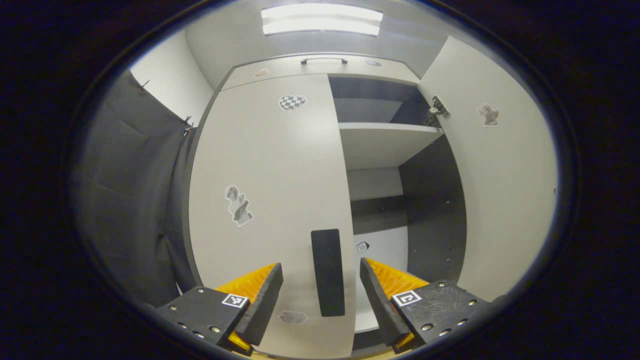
farther object (pixel (x=307, y=172) | the pale shelf at (x=385, y=142)):
pale shelf at (x=385, y=142)
viewer distance to pixel (x=390, y=261) (centimetres):
46
measured depth of pixel (x=195, y=247) (centimetres):
19
viewer distance to pixel (x=302, y=147) (centimetres):
23
depth at pixel (x=294, y=174) (centimetres):
22
greater camera distance (pixel (x=189, y=184), pixel (x=301, y=297)):
pixel (x=189, y=184)
